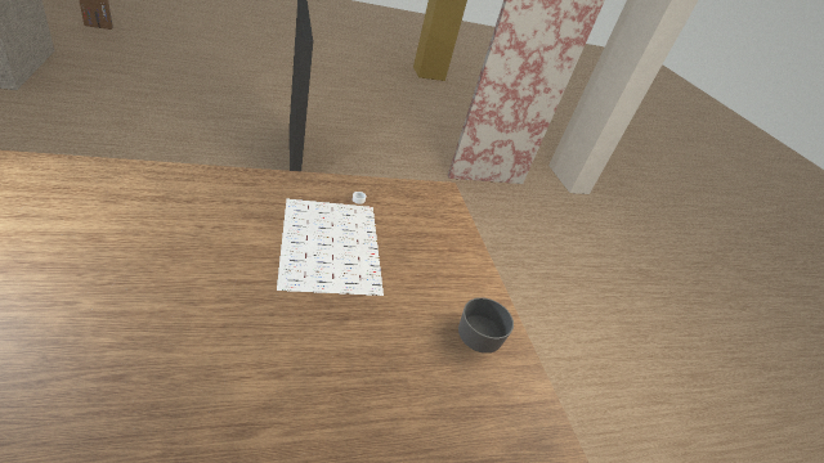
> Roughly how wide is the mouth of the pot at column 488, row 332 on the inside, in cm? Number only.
9.5
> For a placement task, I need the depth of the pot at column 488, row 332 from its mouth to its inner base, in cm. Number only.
4.7
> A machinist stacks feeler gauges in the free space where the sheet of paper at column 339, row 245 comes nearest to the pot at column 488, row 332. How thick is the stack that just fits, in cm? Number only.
16.2
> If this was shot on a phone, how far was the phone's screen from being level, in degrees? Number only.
52
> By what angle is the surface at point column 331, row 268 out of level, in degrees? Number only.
0
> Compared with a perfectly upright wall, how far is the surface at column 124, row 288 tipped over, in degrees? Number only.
90
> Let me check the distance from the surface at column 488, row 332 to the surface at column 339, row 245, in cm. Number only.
37.3
